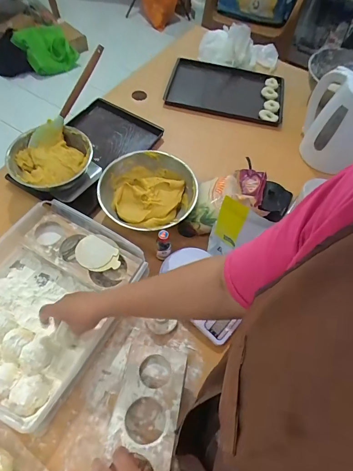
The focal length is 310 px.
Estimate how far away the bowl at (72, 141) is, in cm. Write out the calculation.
Edges: (4, 158), (92, 158)
Real span ≈ 20.5 cm
Span in the image = 92 - 4 = 88 px
Depth = focal length * real span / span in the image = 310 * 20.5 / 88 = 72.2 cm
